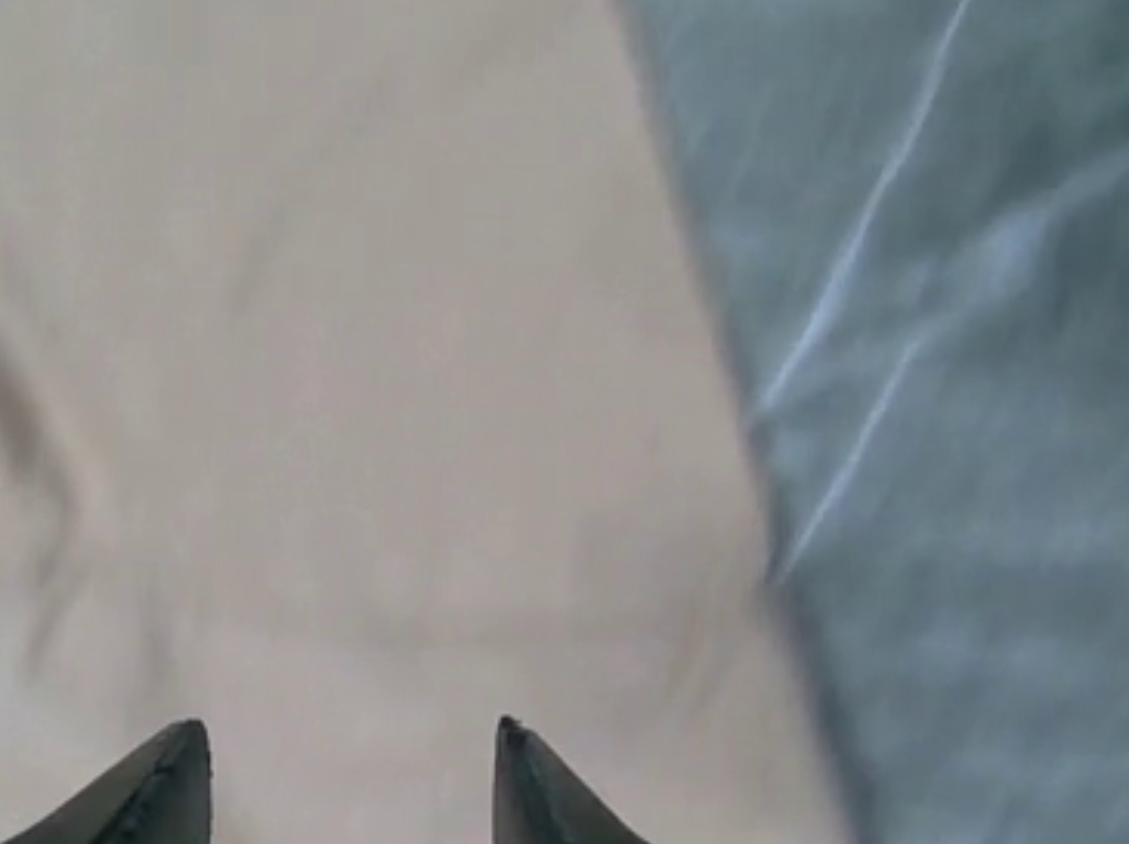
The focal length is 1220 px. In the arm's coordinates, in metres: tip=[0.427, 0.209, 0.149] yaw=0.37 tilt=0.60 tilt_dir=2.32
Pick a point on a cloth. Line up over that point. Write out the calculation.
Cloth: pixel (320, 437)
Going straight down, the gripper lands at: (516, 500)
Gap right in the image ≈ -0.045 m
Gap up in the image ≈ 0.012 m
Image right, in the arm's axes = (cos(yaw), sin(yaw)) = (cos(0.37), sin(0.37)) = (0.932, 0.362)
Image up, in the arm's axes = (-sin(yaw), cos(yaw)) = (-0.362, 0.932)
Move = gap right × image right + gap up × image up = -0.045 × (0.932, 0.362) + 0.012 × (-0.362, 0.932) = (-0.046, -0.005) m
New position = tip + move = (0.427, 0.209) + (-0.046, -0.005) = (0.381, 0.204) m
Distance to move = √((-0.046)² + (-0.005)²) = 0.046 m
Already lined up (within 0.02 m)? 0.046 ≥ 0.02, so no
